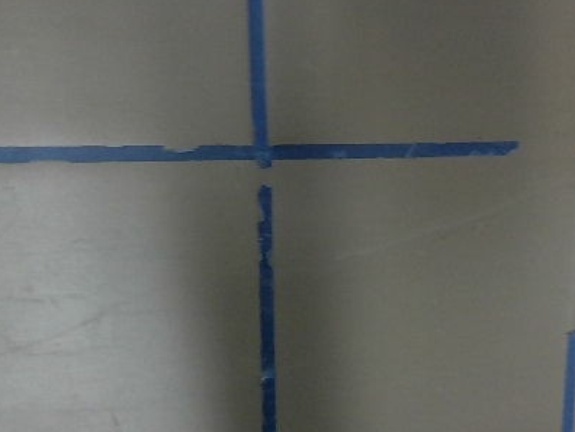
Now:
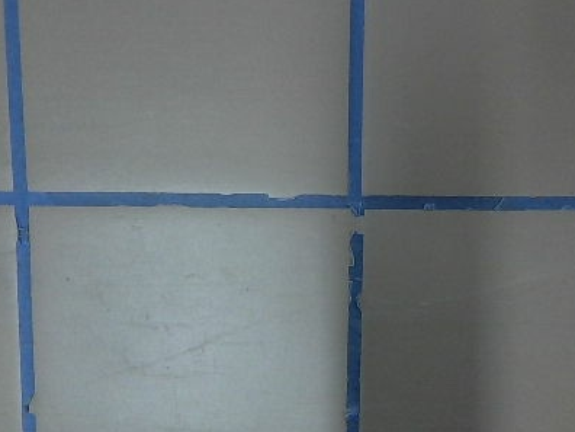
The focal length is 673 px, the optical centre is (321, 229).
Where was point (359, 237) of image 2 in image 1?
[267, 190]
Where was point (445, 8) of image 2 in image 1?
out of view
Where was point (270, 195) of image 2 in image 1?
[166, 147]
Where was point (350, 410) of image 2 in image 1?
[265, 374]
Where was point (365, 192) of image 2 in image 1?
[271, 142]
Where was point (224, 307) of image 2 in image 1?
[120, 274]
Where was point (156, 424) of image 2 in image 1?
[47, 407]
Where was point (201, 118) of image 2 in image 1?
[81, 60]
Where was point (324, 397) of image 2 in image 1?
[235, 362]
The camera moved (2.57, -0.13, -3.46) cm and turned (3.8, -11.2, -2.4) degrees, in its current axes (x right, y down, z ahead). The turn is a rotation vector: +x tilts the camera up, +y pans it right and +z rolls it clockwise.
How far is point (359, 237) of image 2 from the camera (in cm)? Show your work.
Same point in image 1: (267, 190)
Lens distortion: small
Without the rotation = (267, 190) rotated by (-3.8, 11.2, 2.4) degrees = (400, 235)
Parallax in x = 400 - 359 = 41 px
Pixels from centre = 400 - 321 = 79 px
Depth = (focal length * move right - pixels from centre * move ahead) / parallax = (673 * 2.57 - 79 * (-3.46)) / 41 = (1729.61 - (-273.34)) / 41 = 2002.95 / 41 = 48.9 cm
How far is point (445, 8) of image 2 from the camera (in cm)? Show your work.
Same point in image 1: out of view, so can't triangulate
Estimated depth: about 47.0 cm
